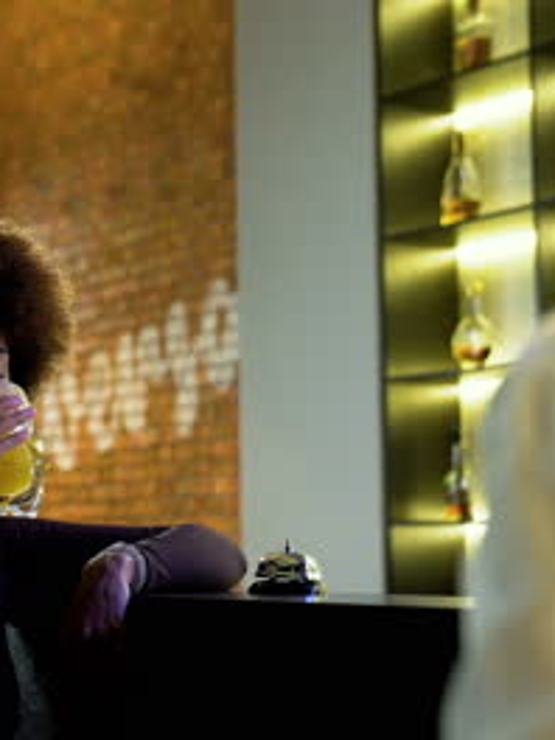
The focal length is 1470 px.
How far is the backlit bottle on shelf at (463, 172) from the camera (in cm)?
457.0
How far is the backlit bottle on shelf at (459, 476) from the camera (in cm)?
448.8
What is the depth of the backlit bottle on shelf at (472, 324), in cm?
452.1
